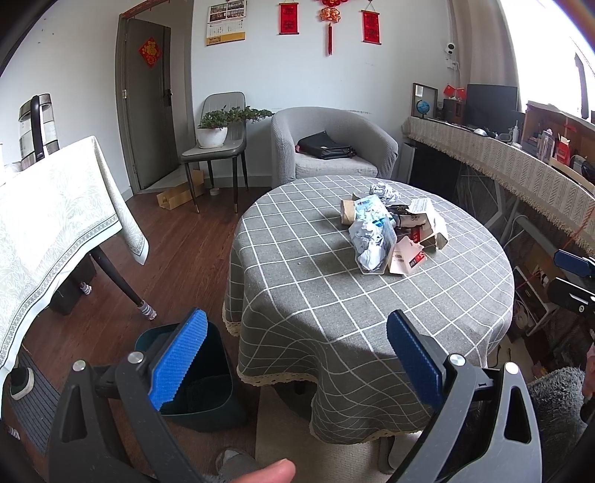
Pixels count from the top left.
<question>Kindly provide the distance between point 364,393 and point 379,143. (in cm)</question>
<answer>Straight line: 128 centimeters.</answer>
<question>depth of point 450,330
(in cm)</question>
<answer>About 18 centimeters from the camera.</answer>
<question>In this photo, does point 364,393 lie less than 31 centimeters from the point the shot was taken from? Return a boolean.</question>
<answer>true</answer>
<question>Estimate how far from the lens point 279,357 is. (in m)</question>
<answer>Close to 0.29 meters.</answer>
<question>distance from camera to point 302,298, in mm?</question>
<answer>229 millimeters or so.</answer>
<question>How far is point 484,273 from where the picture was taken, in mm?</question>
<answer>251 millimeters from the camera.</answer>
